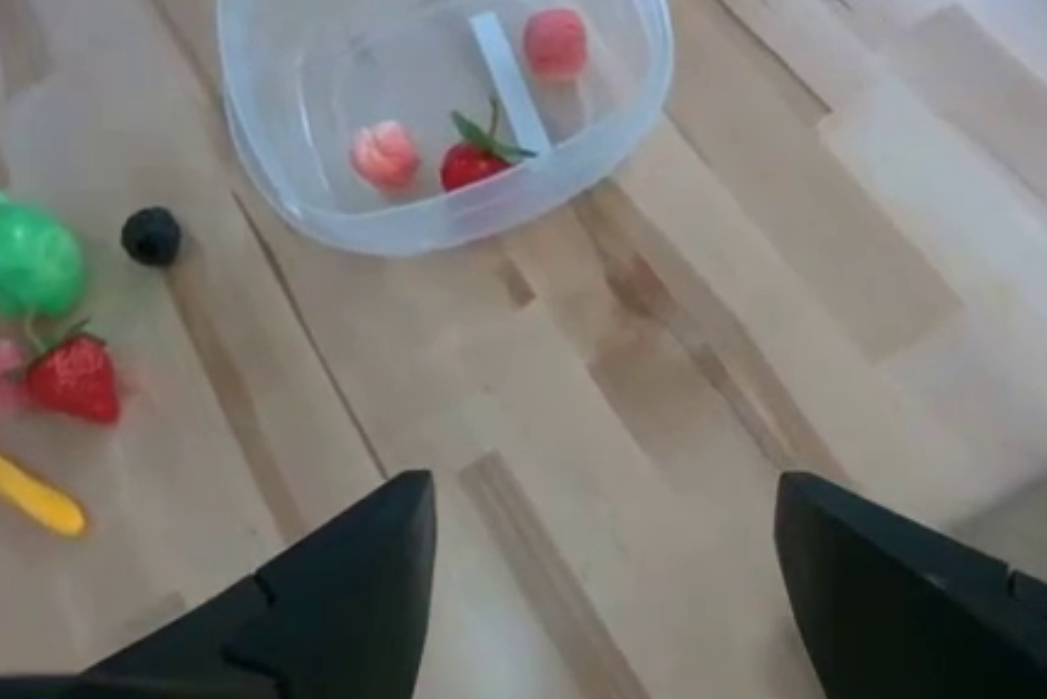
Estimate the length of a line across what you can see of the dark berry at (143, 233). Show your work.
Real size ≈ 2.5 cm
Edge pixels: (122, 228), (181, 243)
Size in the image = √((181 - 122)² + (243 - 228)²) = 61 px
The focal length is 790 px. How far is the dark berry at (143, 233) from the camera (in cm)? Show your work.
Depth = focal length × real size / size in the image = 790 × 2.5 / 61 = 32.4 cm
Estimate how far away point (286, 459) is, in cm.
31.1
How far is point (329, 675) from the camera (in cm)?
6.5
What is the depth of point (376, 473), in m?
0.305
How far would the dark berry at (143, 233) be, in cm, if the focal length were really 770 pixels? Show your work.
Depth = focal length × real size / size in the image = 770 × 2.5 / 61 = 31.6 cm
